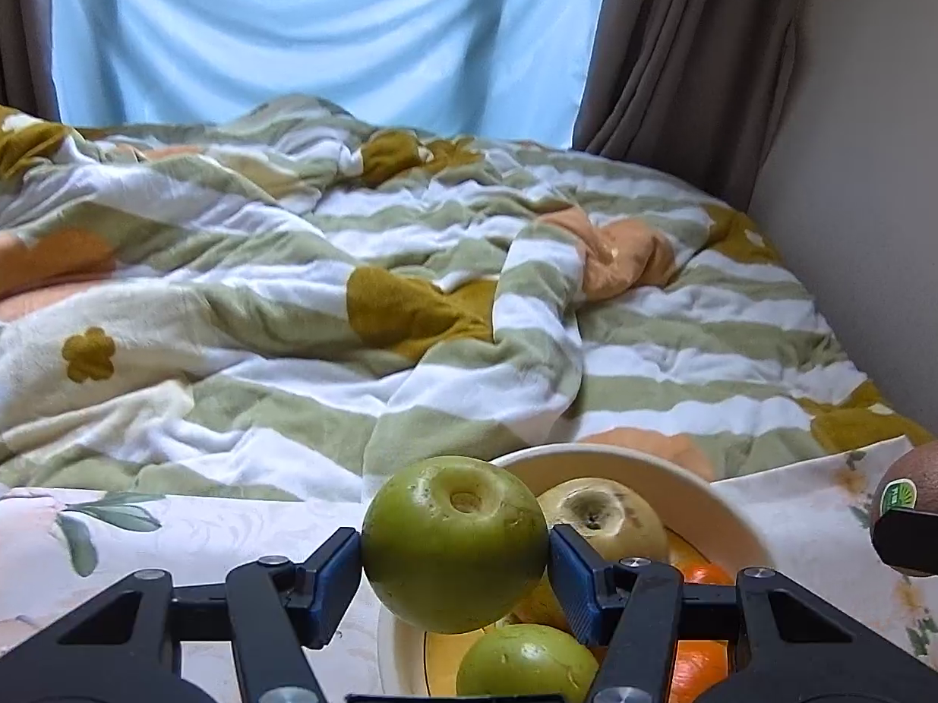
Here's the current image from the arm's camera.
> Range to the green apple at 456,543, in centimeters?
12.5 cm.
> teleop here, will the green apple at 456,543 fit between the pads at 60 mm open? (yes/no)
Yes.
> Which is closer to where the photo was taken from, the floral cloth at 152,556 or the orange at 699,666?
The orange.
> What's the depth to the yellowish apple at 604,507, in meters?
0.211 m.
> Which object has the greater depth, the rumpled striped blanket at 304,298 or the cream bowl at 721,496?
The rumpled striped blanket.
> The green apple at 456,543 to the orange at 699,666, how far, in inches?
4.8 in.
